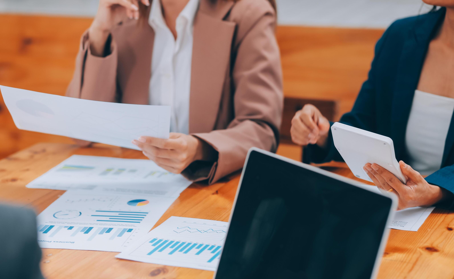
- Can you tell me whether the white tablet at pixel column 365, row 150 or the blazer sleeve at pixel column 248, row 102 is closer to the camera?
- Looks like the white tablet.
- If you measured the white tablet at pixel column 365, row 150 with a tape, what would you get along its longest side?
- That's around 17 centimetres.
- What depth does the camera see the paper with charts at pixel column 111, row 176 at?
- Close to 134 centimetres.
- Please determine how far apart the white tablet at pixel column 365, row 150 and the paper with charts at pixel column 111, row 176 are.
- It's about 57 centimetres.
